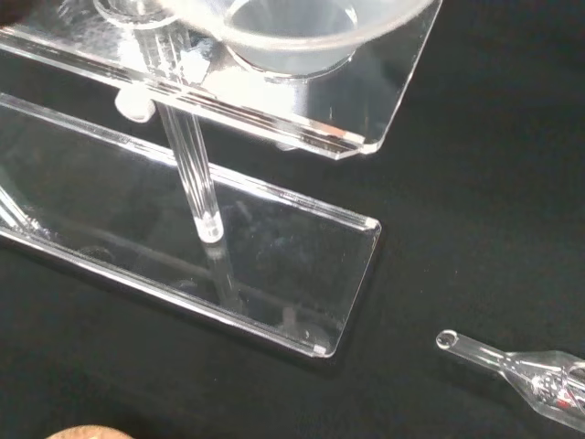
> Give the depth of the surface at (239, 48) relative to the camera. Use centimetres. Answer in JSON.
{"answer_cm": 17.6}
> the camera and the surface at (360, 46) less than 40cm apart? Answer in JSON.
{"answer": true}
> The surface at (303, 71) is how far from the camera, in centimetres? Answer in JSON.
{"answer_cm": 17.4}
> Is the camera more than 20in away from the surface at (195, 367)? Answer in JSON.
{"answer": false}
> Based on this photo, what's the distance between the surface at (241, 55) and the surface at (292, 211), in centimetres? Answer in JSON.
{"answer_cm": 19.2}
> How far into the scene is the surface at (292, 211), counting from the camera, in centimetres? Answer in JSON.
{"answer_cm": 36.3}
